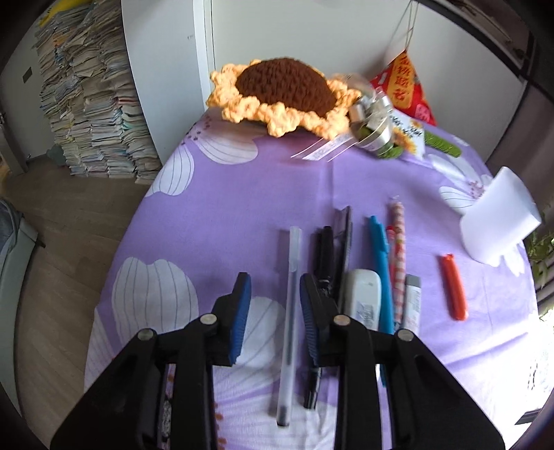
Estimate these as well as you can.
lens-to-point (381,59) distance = 0.380 m.
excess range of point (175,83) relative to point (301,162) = 0.222 m.
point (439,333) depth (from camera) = 0.123 m.
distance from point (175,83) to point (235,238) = 0.555 m.
